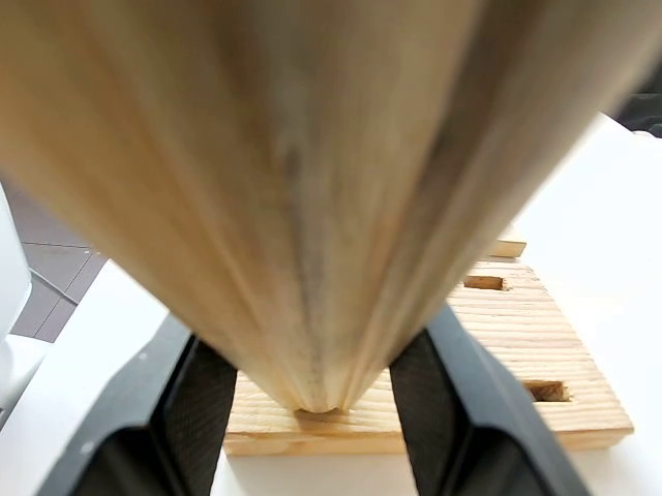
- farther from lens, the spot at (636,309) or the spot at (262,114): The spot at (636,309).
- lens-to-spot at (521,151) distance: 4 centimeters.
- distance from the spot at (636,309) to the spot at (637,291): 2 centimeters.
- the spot at (595,376)-the spot at (314,165) closer to camera: The spot at (314,165).
- distance from camera to the spot at (432,50): 3 centimeters.
